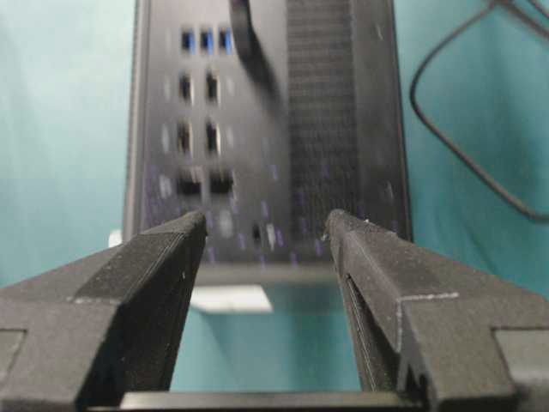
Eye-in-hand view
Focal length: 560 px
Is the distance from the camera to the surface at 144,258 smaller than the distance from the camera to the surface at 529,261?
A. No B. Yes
B
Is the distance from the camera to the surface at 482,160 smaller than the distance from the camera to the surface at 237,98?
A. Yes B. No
B
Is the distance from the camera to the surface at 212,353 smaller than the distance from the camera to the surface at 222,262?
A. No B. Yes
A
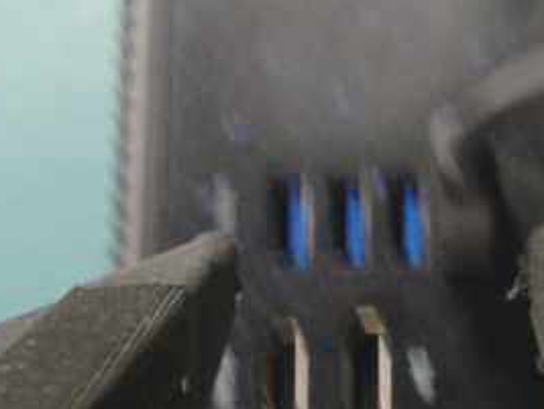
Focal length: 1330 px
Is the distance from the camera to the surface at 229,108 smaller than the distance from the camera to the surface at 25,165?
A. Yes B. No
A
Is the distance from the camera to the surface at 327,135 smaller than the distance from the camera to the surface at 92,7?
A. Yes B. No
A
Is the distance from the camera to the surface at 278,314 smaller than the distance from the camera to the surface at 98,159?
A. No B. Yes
B
